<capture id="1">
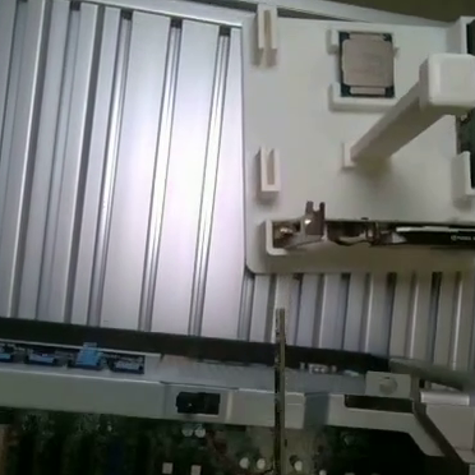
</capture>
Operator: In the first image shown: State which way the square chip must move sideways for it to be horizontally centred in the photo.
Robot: Left
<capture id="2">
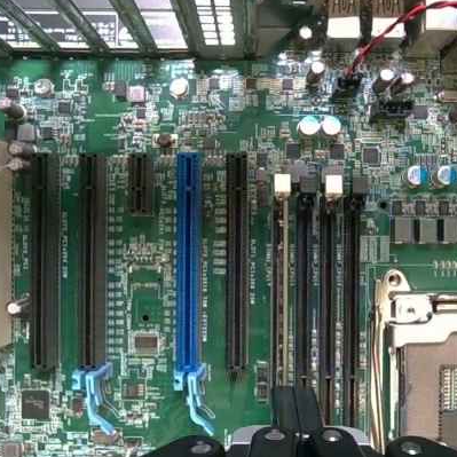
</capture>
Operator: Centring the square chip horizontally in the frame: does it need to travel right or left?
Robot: Right
